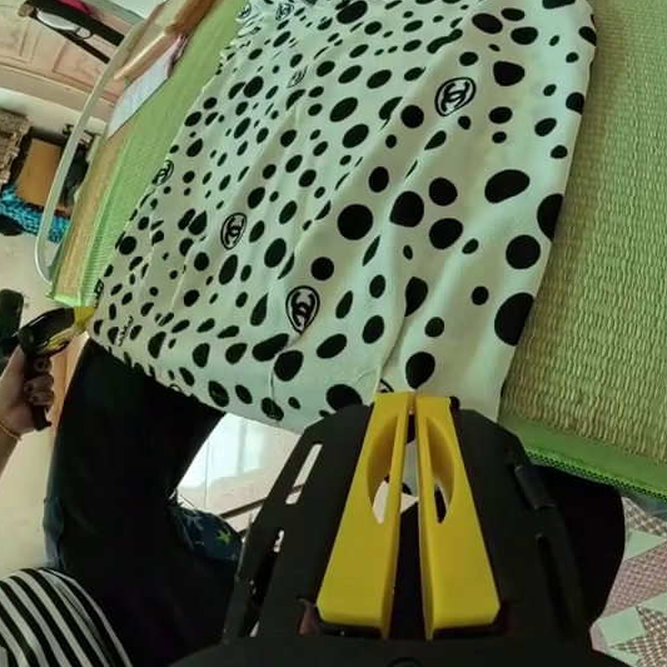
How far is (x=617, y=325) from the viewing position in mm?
176

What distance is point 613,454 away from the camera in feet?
0.537

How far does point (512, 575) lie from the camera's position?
0.165 ft

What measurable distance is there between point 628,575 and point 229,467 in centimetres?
147.3

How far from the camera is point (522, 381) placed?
20.6 centimetres

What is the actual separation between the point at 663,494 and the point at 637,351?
0.098 metres

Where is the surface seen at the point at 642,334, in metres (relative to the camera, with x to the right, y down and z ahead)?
(0.190, -0.009, 0.165)

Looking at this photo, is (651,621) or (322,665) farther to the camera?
(651,621)

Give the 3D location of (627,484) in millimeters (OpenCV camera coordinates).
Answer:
(187, 91, 156)

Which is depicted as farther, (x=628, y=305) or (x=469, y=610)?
(x=628, y=305)

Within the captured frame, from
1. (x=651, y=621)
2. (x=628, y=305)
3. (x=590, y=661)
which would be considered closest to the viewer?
(x=590, y=661)

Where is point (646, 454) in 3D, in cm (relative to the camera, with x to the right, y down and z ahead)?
(19.3, 6.8, 15.0)

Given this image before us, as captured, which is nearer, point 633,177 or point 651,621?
point 633,177

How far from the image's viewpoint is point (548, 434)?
0.191 metres

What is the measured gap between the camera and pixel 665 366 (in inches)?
5.98

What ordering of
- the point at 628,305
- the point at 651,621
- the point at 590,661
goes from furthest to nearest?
1. the point at 651,621
2. the point at 628,305
3. the point at 590,661

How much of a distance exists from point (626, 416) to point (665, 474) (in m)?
0.049

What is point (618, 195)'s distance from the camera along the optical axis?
0.612 feet

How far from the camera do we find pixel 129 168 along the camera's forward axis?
0.757m

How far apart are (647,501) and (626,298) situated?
143mm

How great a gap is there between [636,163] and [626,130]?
33mm

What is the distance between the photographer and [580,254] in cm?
19.6

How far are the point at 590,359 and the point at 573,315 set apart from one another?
0.031 meters
